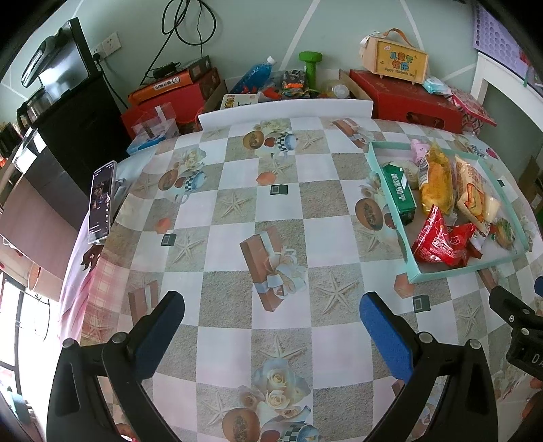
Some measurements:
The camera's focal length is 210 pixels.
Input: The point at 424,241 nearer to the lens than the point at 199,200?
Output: Yes.
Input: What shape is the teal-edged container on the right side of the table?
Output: It is roughly rectangular with rounded corners.
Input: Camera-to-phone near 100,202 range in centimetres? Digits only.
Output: 29.9
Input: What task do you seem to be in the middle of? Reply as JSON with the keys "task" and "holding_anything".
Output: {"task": "unclear; the open gripper is over a table with items around its edges", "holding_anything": false}
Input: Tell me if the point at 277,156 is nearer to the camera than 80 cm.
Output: Yes.
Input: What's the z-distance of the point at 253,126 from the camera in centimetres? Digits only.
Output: 37.6
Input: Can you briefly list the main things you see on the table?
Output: A phone, a teal-edged tray of packets, a white tray of assorted items, a wooden box with a handle, and red boxes.
